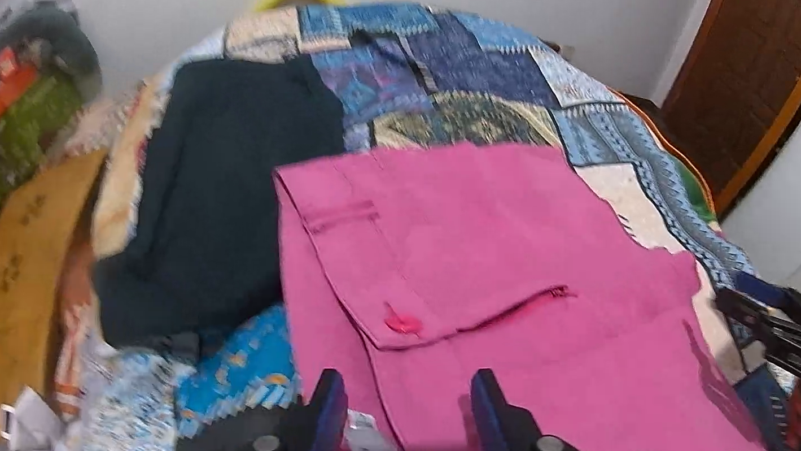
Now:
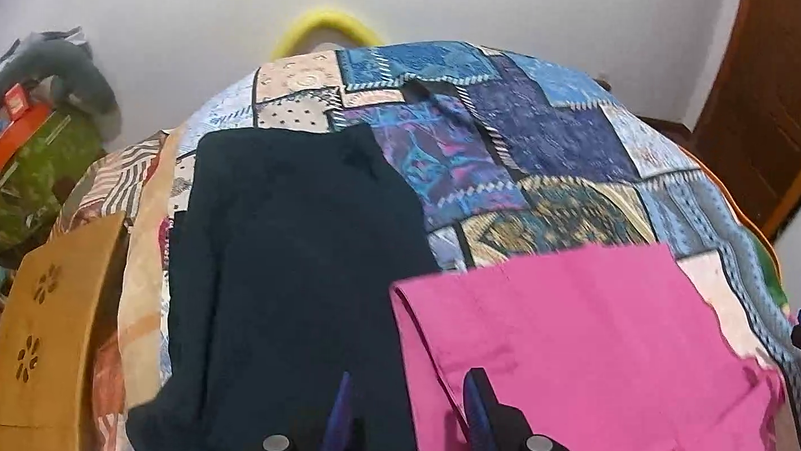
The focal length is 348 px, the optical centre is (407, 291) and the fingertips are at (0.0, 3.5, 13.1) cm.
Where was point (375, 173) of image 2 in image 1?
[310, 89]
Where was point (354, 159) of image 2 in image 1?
[296, 79]
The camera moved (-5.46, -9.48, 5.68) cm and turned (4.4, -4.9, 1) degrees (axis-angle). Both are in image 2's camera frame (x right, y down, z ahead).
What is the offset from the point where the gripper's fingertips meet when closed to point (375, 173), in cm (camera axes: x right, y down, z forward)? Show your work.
In image 1: (310, 89)
Lens distortion: too large to triangulate
Estimated depth ~ 28.7 cm
Right of the camera ~ -2.8 cm
Down from the camera ~ -10.1 cm
Offset = (right, down, depth) - fingertips = (-2.8, -10.1, 28.7) - (0.0, 3.5, 13.1) = (-2.8, -13.6, 15.6) cm
If I closed now, would that point be between the fingertips? no
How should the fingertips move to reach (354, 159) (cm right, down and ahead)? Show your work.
In image 1: (296, 79)
Lens distortion: too large to triangulate
Estimated depth ~ 29.0 cm
Right of the camera ~ -4.7 cm
Down from the camera ~ -11.7 cm
Offset = (right, down, depth) - fingertips = (-4.7, -11.7, 29.0) - (0.0, 3.5, 13.1) = (-4.7, -15.2, 15.9) cm
If I closed now, would that point be between the fingertips? no
